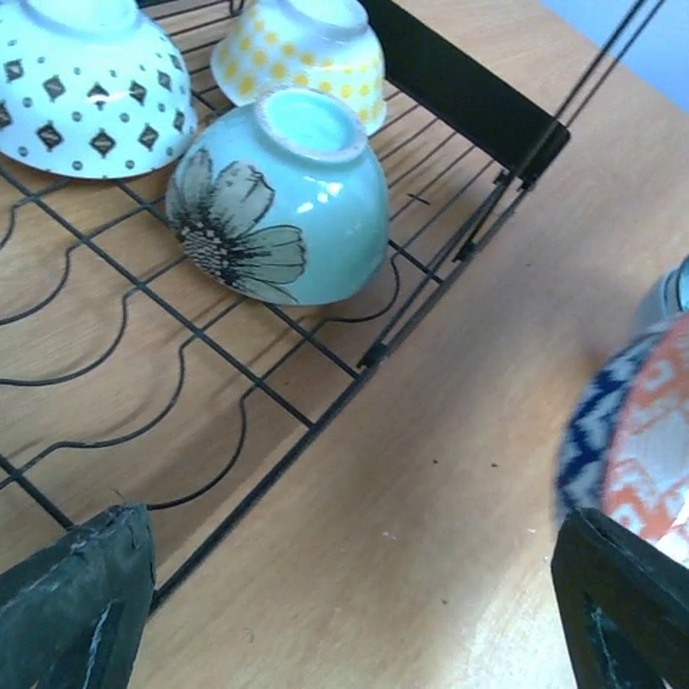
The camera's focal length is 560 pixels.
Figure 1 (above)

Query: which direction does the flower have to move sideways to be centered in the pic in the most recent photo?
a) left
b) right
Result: b)
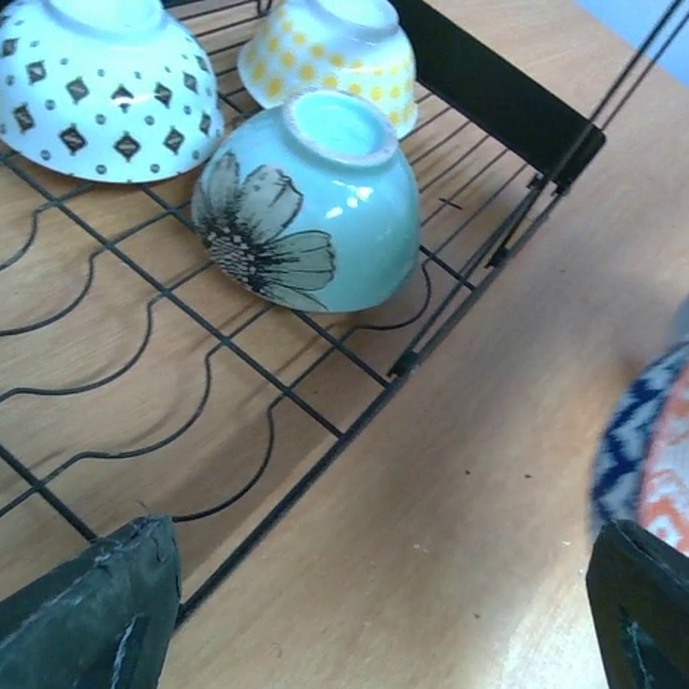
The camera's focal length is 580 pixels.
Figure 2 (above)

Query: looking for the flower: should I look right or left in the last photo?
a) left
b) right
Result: a)
